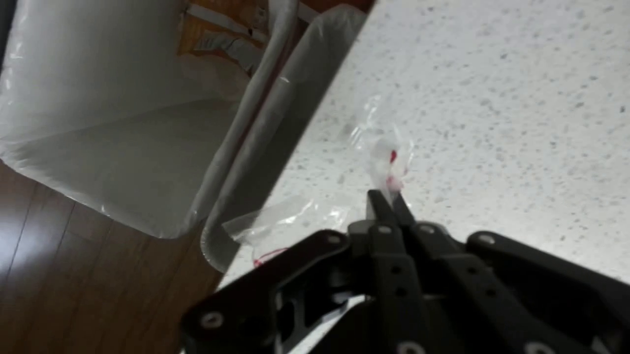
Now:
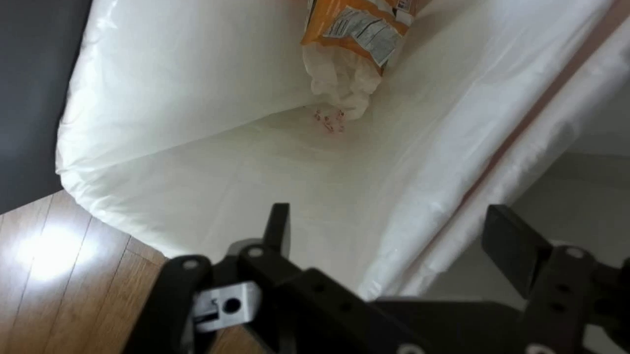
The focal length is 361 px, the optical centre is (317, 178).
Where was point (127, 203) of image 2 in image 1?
[40, 164]
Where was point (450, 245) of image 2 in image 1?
[226, 178]
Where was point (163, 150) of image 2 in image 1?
[67, 132]
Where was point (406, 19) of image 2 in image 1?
[259, 37]
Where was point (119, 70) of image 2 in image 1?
[28, 82]
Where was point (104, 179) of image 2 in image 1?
[23, 149]
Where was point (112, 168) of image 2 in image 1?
[29, 143]
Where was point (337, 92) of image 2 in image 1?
[222, 89]
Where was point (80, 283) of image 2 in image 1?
[23, 266]
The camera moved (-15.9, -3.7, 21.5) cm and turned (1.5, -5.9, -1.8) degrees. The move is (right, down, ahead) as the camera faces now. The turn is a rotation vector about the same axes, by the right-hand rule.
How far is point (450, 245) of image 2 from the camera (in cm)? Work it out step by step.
Match in image 1: (226, 178)
Lens distortion: small
Corrected for the turn = (226, 178) rotated by (-1.5, 5.9, 1.8) degrees = (265, 185)
Disparity in x = 265 - 450 = -185 px
Pixels from centre = 265 - 317 = -52 px
Depth = (focal length * move right - pixels from centre * move ahead) / disparity = (361 * (-15.9) - (-52) * 21.5) / (-185) = (-5739.9 - (-1118)) / (-185) = -4621.9 / (-185) = 25.0 cm
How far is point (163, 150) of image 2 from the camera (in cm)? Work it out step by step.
Match in image 1: (67, 132)
Lens distortion: small
Corrected for the turn = (67, 132) rotated by (-1.5, 5.9, 1.8) degrees = (120, 137)
Disparity in x = 120 - 163 = -43 px
Pixels from centre = 120 - 317 = -197 px
Depth = (focal length * move right - pixels from centre * move ahead) / disparity = (361 * (-15.9) - (-197) * 21.5) / (-43) = (-5739.9 - (-4235.5)) / (-43) = -1504.4 / (-43) = 35.0 cm
